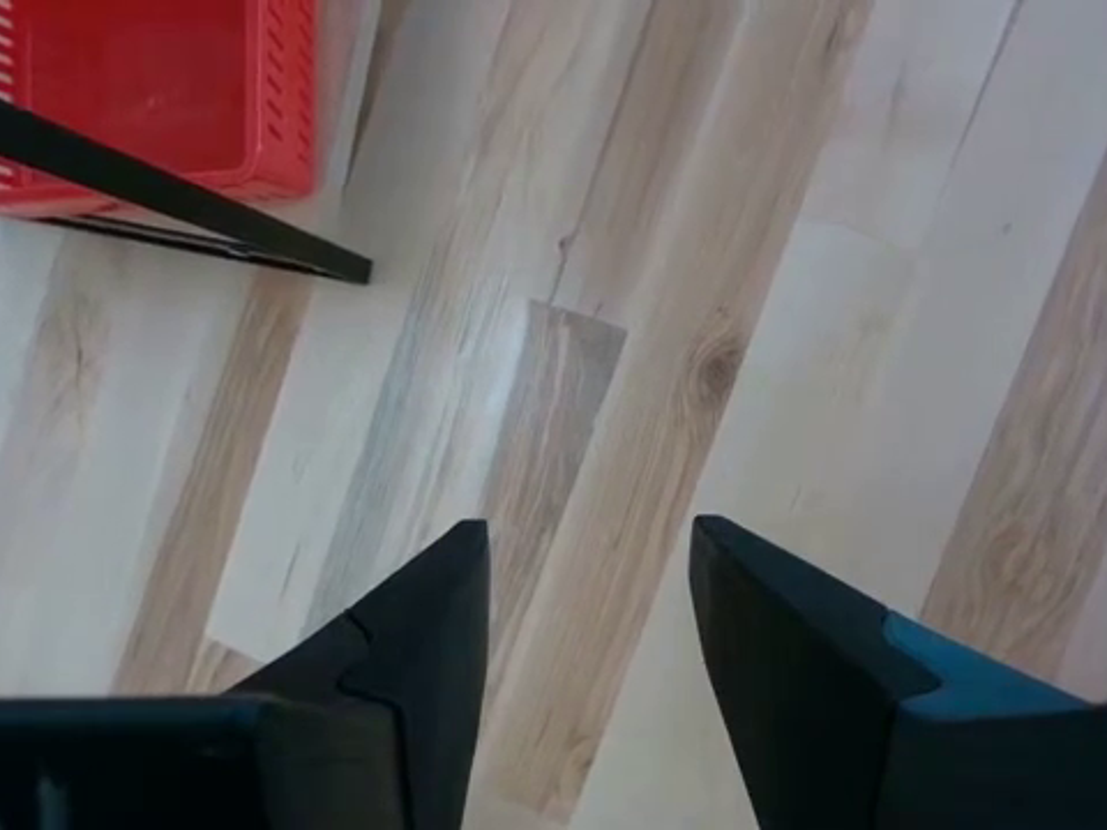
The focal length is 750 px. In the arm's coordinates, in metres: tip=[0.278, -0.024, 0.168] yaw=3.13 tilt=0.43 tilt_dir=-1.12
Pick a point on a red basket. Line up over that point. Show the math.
Red basket: at (176, 79)
Where the gripper would land: (644, 489)
Error right in the image: about -0.192 m
Error up in the image: about 0.173 m
Image right, in the arm's axes = (cos(yaw), sin(yaw)) = (cos(3.13), sin(3.13)) = (-1.000, 0.012)
Image up, in the arm's axes = (-sin(yaw), cos(yaw)) = (-0.012, -1.000)
Move = error right * image right + error up * image up = -0.192 * (-1.000, 0.012) + 0.173 * (-0.012, -1.000) = (0.190, -0.175) m
Target = tip + move = (0.278, -0.024) + (0.190, -0.175) = (0.468, -0.199) m
Distance to move = sqrt(0.190^2 + (-0.175)^2) = 0.258 m
Lined up before moving (within 0.02 m)? 0.258 >= 0.02, so no
